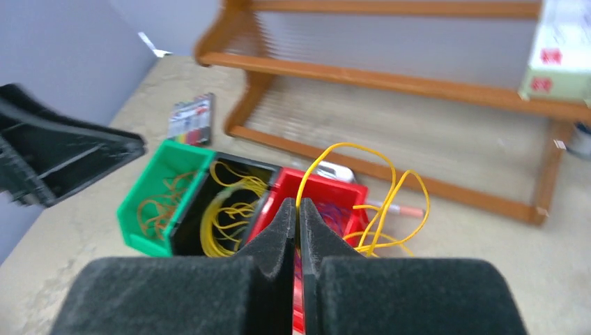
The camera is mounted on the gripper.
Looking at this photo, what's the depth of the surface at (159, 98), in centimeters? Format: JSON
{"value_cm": 73.0}
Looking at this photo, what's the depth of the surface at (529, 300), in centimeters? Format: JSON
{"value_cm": 32.2}
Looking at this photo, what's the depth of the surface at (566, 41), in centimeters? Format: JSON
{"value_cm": 24.5}
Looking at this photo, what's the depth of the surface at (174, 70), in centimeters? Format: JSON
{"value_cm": 77.2}
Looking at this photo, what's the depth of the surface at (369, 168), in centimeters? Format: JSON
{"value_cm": 43.4}
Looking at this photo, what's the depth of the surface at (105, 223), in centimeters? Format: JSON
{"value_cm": 57.6}
